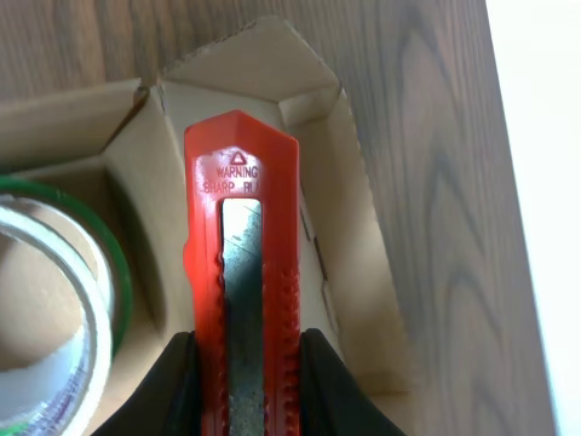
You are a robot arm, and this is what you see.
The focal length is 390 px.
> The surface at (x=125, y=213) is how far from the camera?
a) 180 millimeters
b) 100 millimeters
a)
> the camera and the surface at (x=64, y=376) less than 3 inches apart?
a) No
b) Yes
a)
